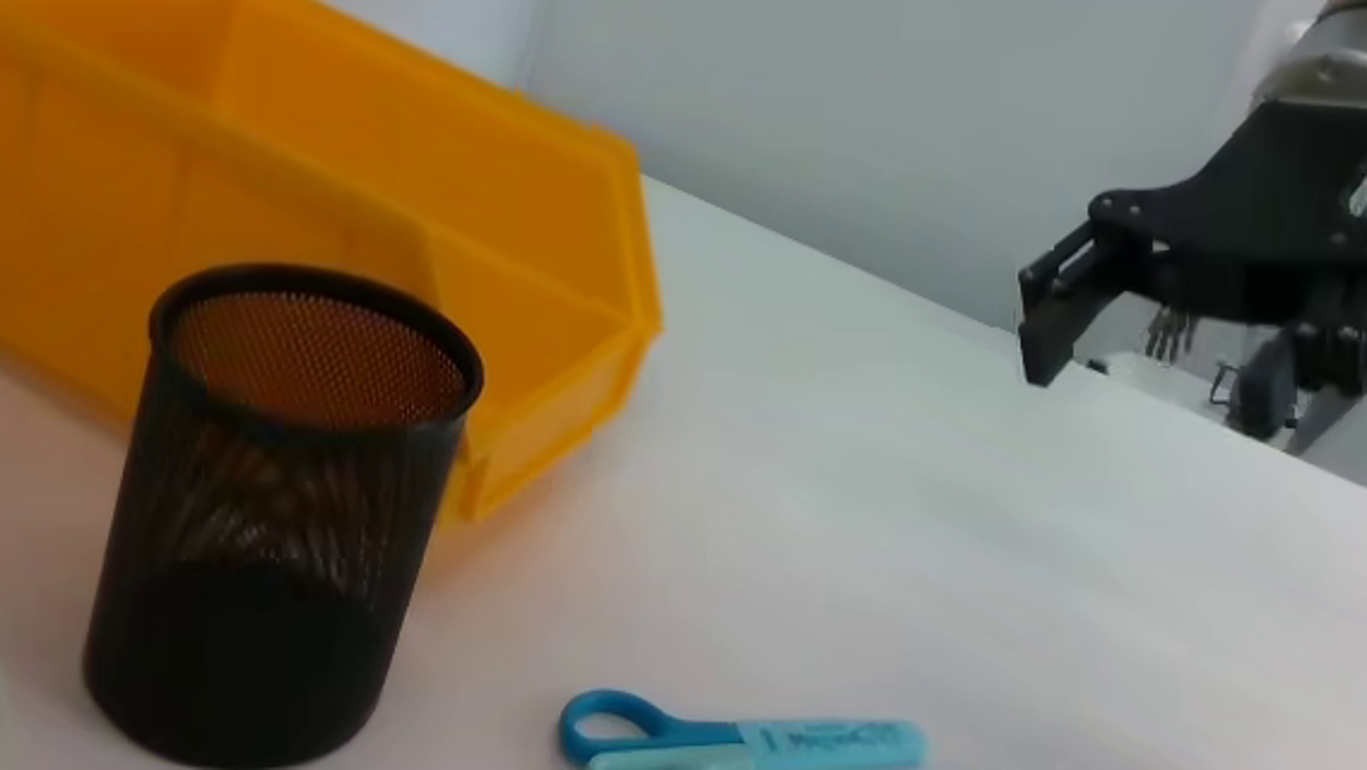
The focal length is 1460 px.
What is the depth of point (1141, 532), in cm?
66.1
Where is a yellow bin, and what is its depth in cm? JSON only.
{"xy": [176, 126], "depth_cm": 44.1}
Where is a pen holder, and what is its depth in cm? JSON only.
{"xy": [309, 393], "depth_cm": 41.6}
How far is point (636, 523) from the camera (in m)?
0.533
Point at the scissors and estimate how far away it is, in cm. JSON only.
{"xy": [701, 754], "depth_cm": 42.1}
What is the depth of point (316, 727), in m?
0.378
